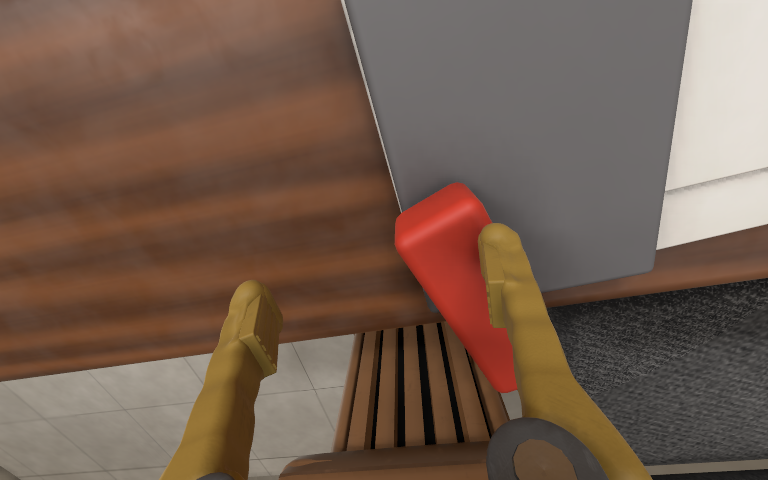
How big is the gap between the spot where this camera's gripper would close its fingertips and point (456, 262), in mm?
43

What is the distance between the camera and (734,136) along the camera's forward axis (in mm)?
165

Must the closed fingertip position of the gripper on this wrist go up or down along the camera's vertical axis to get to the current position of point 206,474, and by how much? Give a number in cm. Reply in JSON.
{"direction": "down", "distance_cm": 3.4}

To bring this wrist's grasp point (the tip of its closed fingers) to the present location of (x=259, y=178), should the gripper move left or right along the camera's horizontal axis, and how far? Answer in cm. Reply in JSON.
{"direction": "left", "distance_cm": 8.8}

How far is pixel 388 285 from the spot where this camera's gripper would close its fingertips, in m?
0.105

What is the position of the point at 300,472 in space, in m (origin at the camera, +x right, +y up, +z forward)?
(-0.094, -0.262, 0.306)

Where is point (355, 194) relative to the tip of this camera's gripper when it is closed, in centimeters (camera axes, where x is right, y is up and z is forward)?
(-1.7, 5.2, 6.8)

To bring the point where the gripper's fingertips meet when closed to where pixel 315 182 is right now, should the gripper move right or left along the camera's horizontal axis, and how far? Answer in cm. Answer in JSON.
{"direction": "left", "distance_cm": 4.6}

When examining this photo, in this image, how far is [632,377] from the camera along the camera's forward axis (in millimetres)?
516

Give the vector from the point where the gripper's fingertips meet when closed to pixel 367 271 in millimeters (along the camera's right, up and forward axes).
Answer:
(-10, -9, 97)

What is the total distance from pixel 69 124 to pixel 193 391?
181.0cm

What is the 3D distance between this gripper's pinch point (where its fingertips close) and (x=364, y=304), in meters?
0.120

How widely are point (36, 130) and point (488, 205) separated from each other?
320 mm

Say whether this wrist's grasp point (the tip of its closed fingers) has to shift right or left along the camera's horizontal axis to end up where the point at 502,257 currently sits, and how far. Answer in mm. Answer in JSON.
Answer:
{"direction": "right", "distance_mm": 49}

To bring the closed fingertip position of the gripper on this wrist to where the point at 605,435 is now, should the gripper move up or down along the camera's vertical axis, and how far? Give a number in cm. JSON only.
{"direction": "down", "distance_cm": 1.7}

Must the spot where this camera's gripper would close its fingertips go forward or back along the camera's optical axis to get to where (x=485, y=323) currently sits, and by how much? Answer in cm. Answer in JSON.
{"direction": "forward", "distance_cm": 2.3}

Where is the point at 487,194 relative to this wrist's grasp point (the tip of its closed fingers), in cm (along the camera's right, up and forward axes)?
(6.9, 4.6, 3.6)

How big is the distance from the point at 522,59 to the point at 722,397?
2.652 feet

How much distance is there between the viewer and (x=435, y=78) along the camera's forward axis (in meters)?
0.145

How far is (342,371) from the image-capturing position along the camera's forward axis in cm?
137.9
